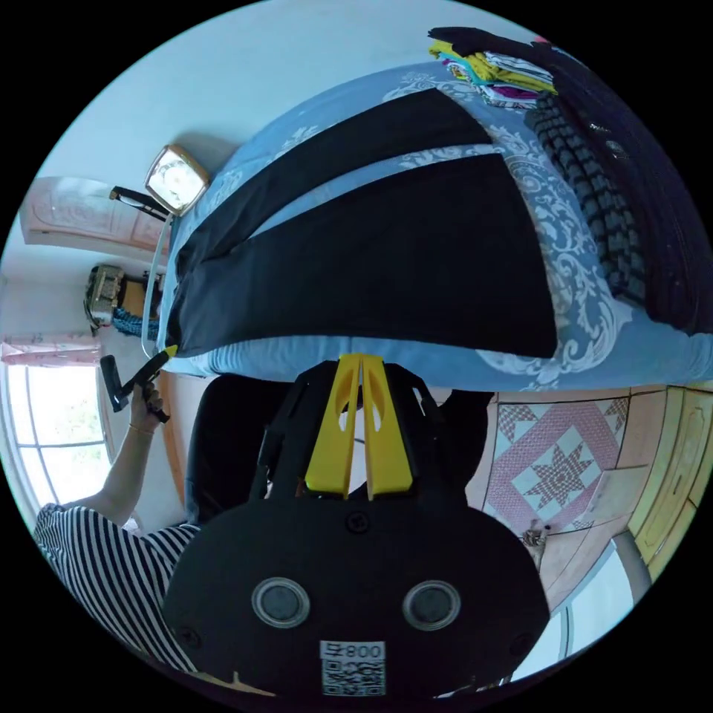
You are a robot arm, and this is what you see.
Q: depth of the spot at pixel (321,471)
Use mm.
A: 62 millimeters
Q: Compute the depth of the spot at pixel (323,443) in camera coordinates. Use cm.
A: 7.0 centimeters
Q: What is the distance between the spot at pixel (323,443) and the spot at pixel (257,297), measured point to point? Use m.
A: 0.370 meters
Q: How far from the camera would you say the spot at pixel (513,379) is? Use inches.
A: 7.7 inches
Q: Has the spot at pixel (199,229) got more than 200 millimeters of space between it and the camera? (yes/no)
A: Yes
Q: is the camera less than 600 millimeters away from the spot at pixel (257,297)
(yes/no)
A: Yes
